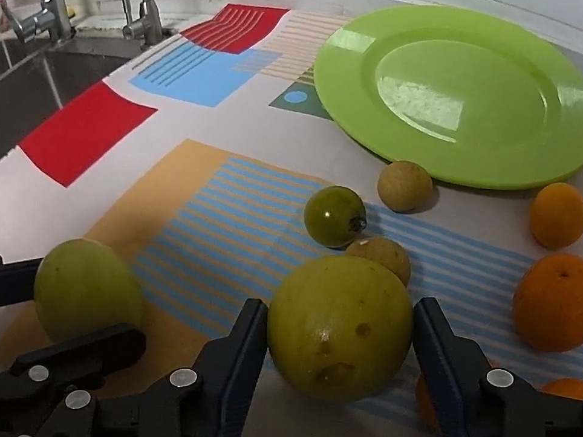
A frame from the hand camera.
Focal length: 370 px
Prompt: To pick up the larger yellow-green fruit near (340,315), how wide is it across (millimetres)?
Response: It's about 44 mm across.

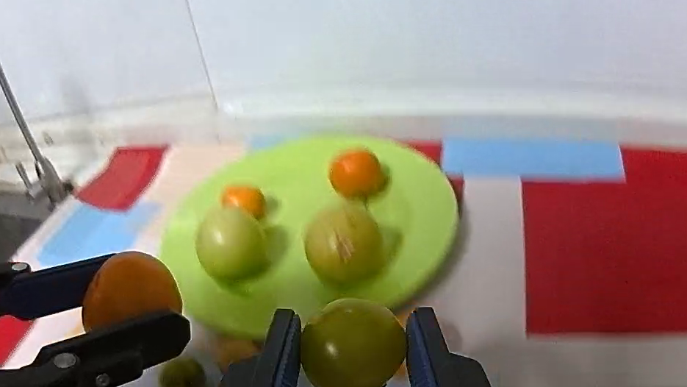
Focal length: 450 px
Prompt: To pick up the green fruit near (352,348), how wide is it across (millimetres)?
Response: It's about 30 mm across.

